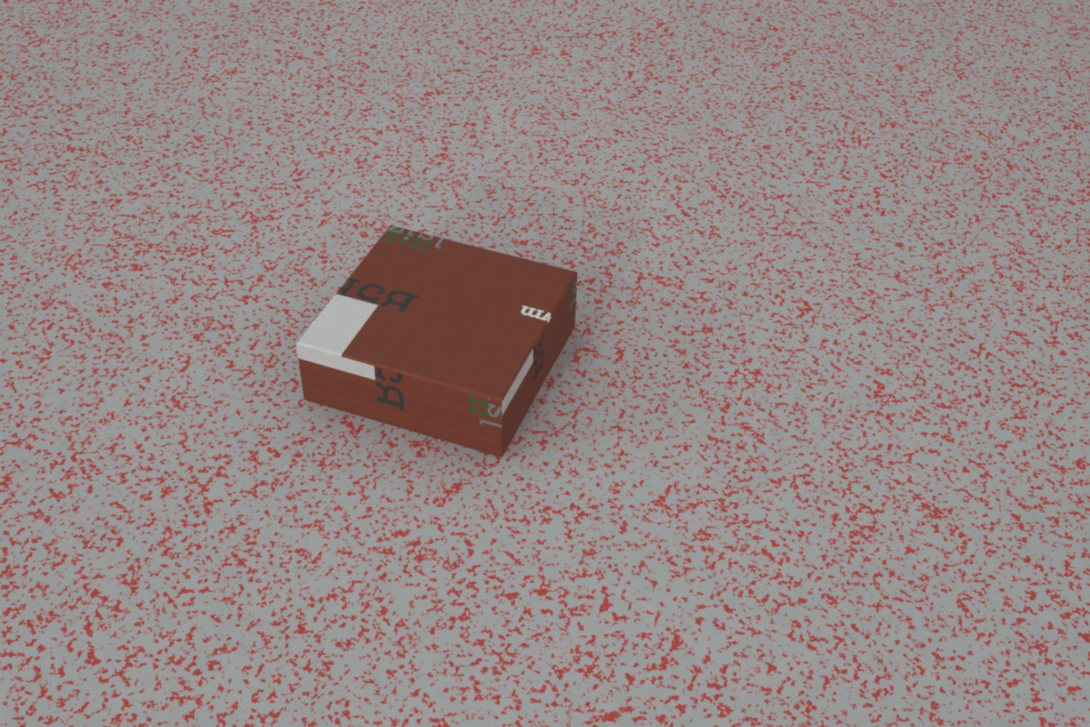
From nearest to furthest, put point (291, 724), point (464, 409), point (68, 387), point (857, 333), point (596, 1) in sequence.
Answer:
point (291, 724) → point (464, 409) → point (68, 387) → point (857, 333) → point (596, 1)

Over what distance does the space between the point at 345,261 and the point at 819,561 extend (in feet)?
0.761

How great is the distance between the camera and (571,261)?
0.543m

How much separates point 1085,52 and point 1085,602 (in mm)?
376

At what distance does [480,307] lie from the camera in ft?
1.556

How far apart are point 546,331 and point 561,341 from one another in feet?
0.087

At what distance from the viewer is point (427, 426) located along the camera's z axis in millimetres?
461

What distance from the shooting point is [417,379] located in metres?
0.447

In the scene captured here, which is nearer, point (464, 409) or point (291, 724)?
point (291, 724)

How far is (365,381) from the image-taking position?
0.458m

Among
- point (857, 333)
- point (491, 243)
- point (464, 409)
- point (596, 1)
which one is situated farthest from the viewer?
point (596, 1)

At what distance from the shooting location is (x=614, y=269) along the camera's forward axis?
539 millimetres

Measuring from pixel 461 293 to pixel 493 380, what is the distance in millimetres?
48

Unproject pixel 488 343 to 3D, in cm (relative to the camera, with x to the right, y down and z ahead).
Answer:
(-2.0, -0.7, 46.0)

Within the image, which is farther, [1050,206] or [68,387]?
[1050,206]

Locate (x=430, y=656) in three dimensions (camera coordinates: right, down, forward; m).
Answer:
(-0.035, 0.089, 0.397)

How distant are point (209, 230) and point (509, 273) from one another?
14.6cm

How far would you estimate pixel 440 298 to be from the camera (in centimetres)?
47.8

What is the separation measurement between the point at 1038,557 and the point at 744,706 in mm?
119

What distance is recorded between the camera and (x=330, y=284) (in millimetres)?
528

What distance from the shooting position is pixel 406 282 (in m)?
0.484

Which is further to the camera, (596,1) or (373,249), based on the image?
(596,1)

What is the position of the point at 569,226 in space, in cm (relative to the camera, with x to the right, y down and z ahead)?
(1.0, -5.9, 56.1)
